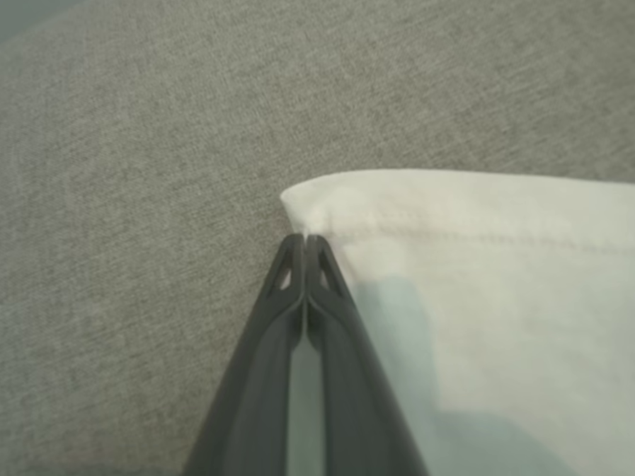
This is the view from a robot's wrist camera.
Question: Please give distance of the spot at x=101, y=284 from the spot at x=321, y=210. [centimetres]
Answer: About 6.8 cm.

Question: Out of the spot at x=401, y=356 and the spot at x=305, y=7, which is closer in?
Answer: The spot at x=401, y=356.

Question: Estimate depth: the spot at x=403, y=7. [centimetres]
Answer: About 11.1 cm.

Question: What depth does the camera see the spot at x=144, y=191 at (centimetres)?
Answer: About 10.3 cm.

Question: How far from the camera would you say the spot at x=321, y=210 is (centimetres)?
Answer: About 9.8 cm.

